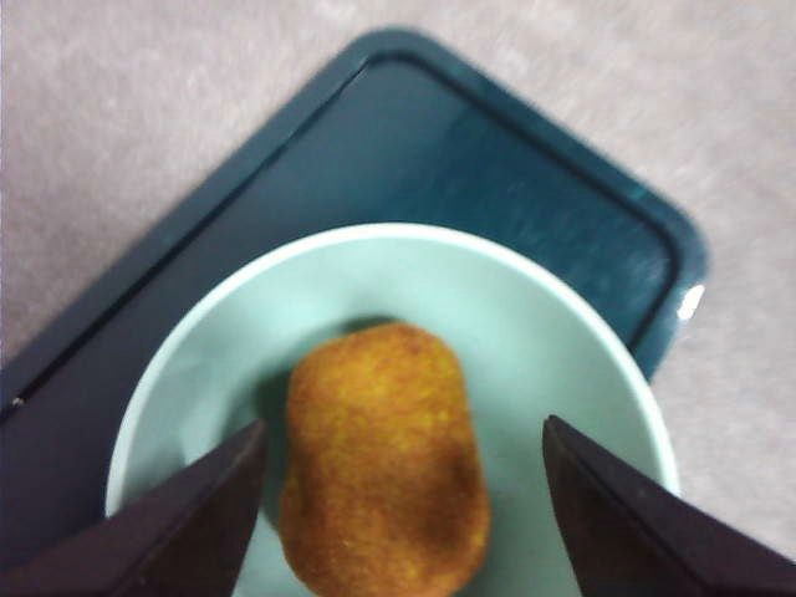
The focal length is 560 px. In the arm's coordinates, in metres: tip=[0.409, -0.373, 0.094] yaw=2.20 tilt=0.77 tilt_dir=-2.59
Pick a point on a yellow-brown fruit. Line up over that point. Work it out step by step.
Yellow-brown fruit: pixel (383, 458)
Spot straight below the gripper: (406, 446)
Error right in the picture: about -0.006 m
Error up in the picture: about -0.003 m
Picture right, in the arm's axes = (cos(yaw), sin(yaw)) = (cos(2.20), sin(2.20)) = (-0.589, 0.808)
Picture up, in the arm's axes = (-sin(yaw), cos(yaw)) = (-0.808, -0.589)
Move = error right * picture right + error up * picture up = -0.006 * (-0.589, 0.808) + (-0.003) * (-0.808, -0.589) = (0.006, -0.003) m
Target = tip + move = (0.409, -0.373) + (0.006, -0.003) = (0.415, -0.376) m
Distance to move = sqrt(0.006^2 + (-0.003)^2) = 0.007 m
Lined up already (within 0.02 m)? 0.007 < 0.02, so yes
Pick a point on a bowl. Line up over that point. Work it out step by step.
Bowl: pixel (561, 323)
Spot straight below the gripper: (406, 446)
Error right in the picture: about 0.041 m
Error up in the picture: about 0.031 m
Picture right, in the arm's axes = (cos(yaw), sin(yaw)) = (cos(2.20), sin(2.20)) = (-0.589, 0.808)
Picture up, in the arm's axes = (-sin(yaw), cos(yaw)) = (-0.808, -0.589)
Move = error right * picture right + error up * picture up = 0.041 * (-0.589, 0.808) + 0.031 * (-0.808, -0.589) = (-0.049, 0.015) m
Target = tip + move = (0.409, -0.373) + (-0.049, 0.015) = (0.360, -0.358) m
Distance to move = sqrt((-0.049)^2 + 0.015^2) = 0.051 m
Lined up already (within 0.02 m)? 0.051 >= 0.02, so no
